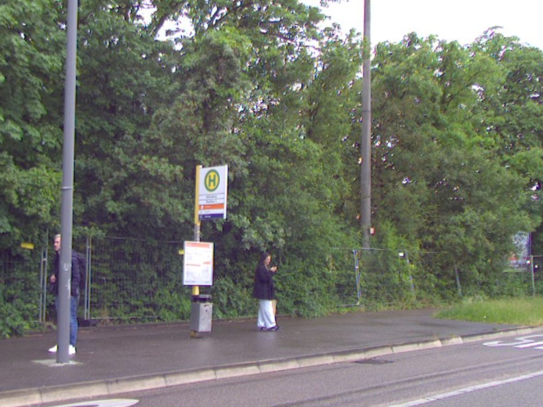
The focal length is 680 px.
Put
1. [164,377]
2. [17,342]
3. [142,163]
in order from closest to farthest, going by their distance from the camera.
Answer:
[164,377] → [17,342] → [142,163]

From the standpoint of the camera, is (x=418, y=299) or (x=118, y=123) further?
(x=418, y=299)

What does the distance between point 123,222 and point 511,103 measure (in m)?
26.5

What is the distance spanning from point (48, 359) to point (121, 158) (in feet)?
19.2

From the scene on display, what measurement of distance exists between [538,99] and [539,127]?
5751 mm

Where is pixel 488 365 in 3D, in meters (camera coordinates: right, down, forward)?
(3.55, 2.62, 11.87)

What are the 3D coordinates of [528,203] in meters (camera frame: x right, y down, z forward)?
(11.96, 0.13, 34.87)

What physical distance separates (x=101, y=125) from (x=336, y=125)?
390 inches

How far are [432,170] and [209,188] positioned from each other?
1628 cm

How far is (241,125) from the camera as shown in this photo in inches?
724

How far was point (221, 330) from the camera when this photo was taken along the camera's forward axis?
14.5 meters

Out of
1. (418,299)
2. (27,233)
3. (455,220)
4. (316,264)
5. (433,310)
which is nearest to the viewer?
(27,233)

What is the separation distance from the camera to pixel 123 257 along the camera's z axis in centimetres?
1664

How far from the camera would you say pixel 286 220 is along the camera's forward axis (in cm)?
1846

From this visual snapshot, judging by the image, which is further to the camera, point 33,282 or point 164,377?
point 33,282

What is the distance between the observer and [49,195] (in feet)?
41.8

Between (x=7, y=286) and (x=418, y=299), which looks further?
(x=418, y=299)

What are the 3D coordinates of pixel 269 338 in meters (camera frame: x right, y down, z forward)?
(-0.05, 2.55, 13.35)

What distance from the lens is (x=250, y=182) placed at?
67.5 feet

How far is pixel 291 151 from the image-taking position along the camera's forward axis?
18323 mm

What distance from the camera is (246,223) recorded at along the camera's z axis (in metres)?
17.3

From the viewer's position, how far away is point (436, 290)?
26.7m

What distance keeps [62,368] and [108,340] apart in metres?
3.43
